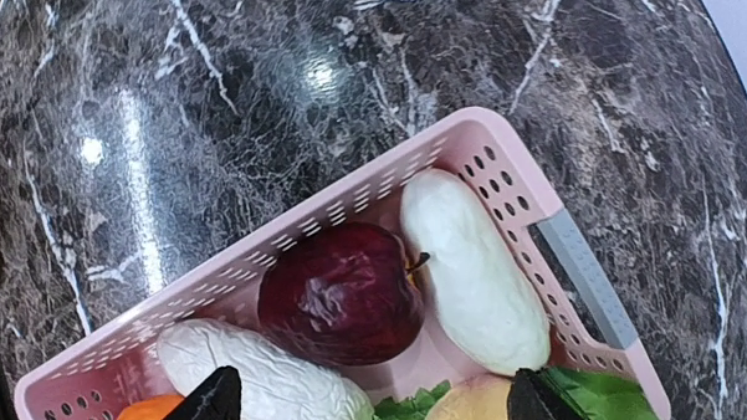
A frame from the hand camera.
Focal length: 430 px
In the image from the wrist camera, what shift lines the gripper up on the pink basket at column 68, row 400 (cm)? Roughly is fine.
18 cm left / 10 cm down
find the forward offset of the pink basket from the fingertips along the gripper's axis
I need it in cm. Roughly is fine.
about 4 cm
